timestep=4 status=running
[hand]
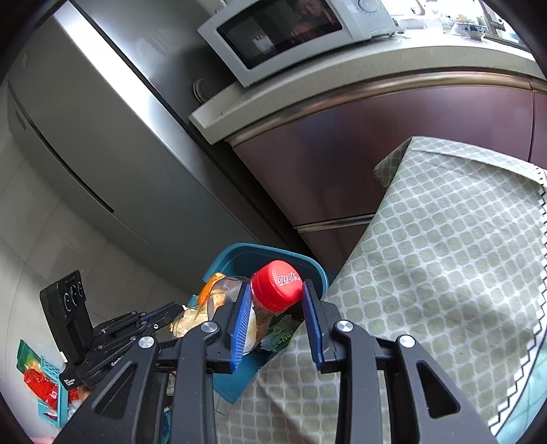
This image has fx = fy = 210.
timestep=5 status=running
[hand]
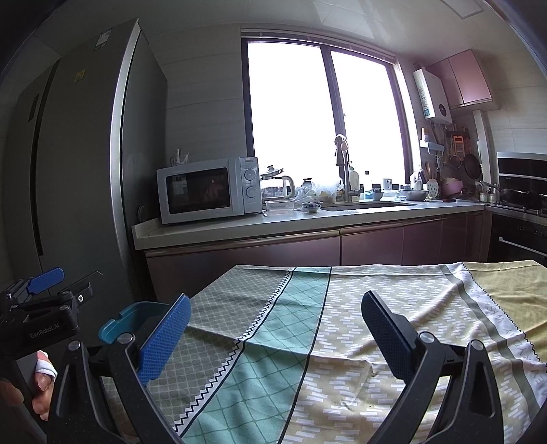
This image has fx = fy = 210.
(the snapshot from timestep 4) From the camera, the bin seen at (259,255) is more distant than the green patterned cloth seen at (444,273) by 19.2 cm.
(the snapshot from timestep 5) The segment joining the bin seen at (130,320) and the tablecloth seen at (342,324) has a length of 48.6 cm.
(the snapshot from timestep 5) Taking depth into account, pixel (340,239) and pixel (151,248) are 67.9 cm apart.
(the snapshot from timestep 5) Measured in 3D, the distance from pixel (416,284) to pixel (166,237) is 71.8 cm.
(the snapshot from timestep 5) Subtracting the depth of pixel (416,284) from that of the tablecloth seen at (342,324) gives -6.9 cm.
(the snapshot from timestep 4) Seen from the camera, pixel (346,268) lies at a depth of 14.6 cm.
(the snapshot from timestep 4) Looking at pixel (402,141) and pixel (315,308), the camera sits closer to pixel (315,308).
